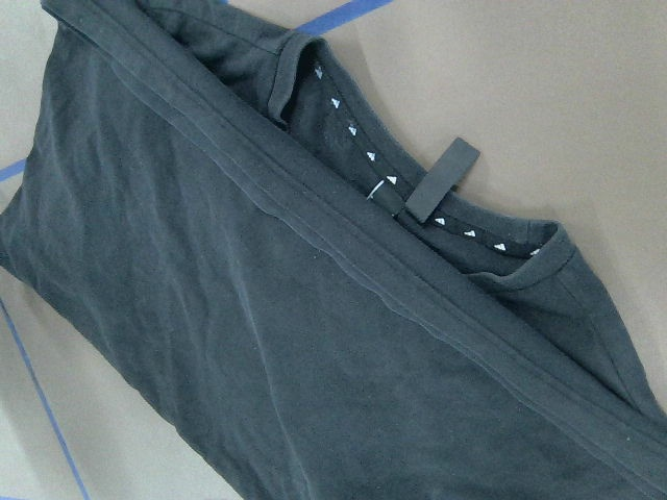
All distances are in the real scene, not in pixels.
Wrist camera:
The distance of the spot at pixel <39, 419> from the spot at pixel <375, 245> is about 49.2 centimetres.
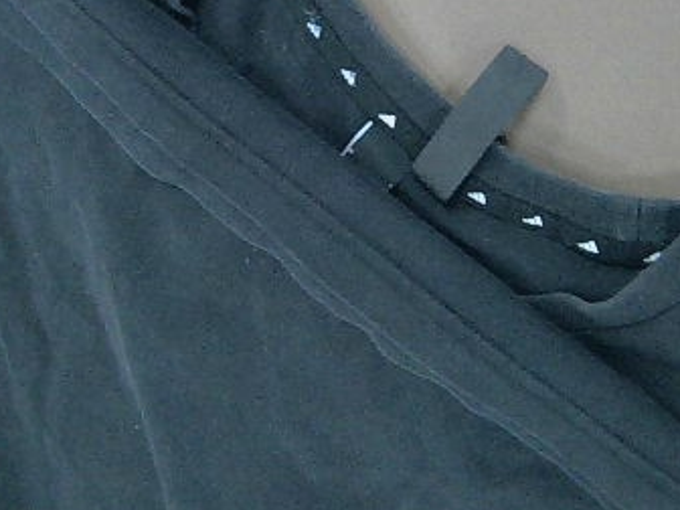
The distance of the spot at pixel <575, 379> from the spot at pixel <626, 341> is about 2.1 centimetres.
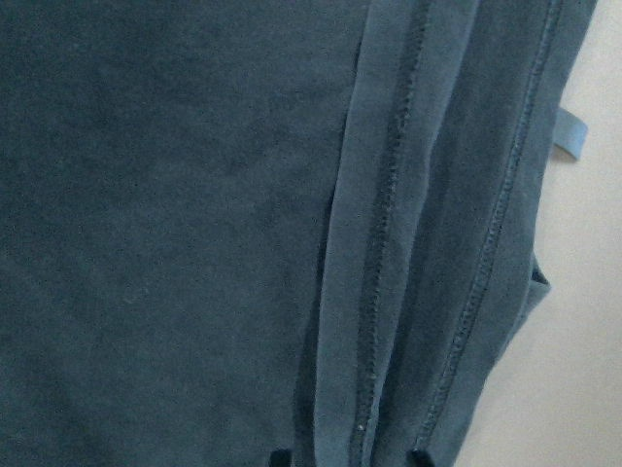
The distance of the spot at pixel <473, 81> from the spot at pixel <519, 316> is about 9.5 centimetres.
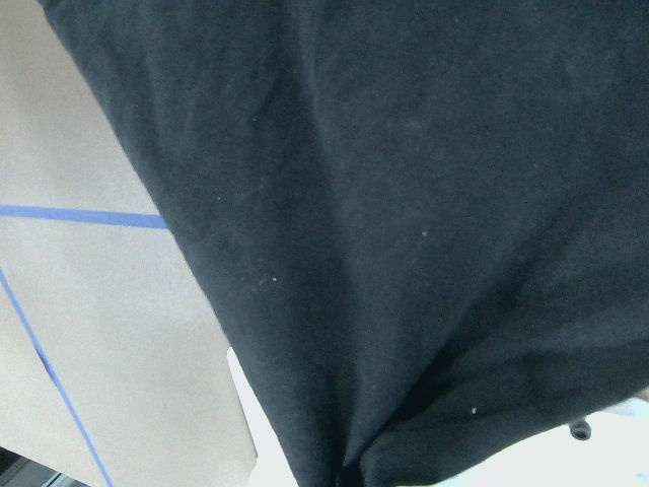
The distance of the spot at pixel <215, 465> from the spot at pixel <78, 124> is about 31.5 centimetres.
